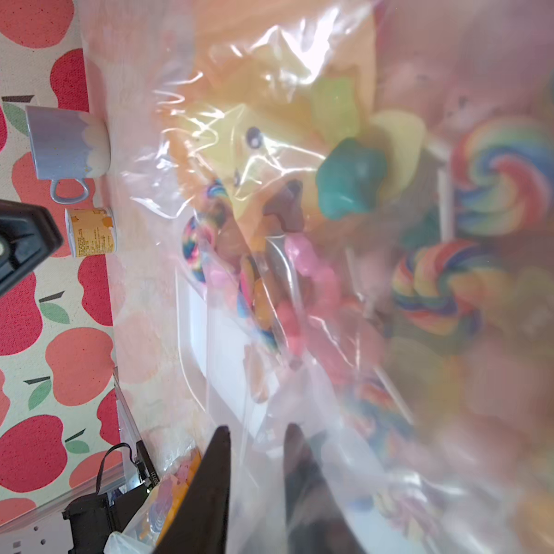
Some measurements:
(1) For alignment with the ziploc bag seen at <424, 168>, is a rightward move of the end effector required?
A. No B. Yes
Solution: B.
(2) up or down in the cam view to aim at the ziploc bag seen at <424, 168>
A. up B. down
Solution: A.
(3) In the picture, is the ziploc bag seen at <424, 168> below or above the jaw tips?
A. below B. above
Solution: B.
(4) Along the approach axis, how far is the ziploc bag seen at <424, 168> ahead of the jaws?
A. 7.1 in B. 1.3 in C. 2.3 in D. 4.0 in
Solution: B.
